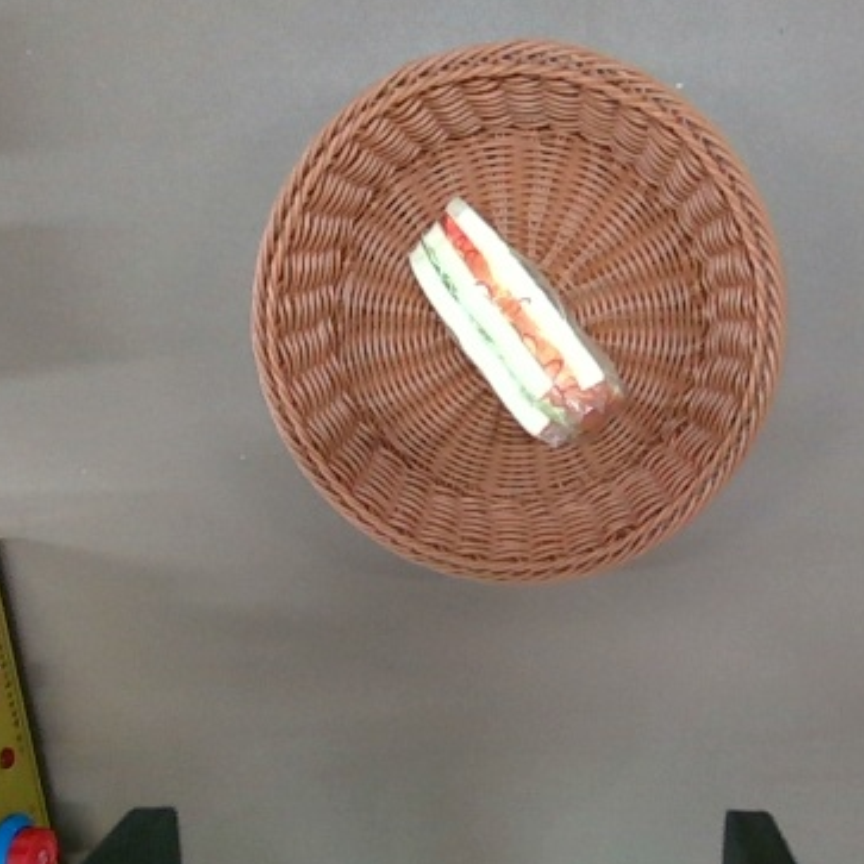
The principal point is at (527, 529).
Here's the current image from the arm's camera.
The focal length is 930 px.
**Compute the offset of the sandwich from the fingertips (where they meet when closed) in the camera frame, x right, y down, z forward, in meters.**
(0.006, -0.155, 0.299)

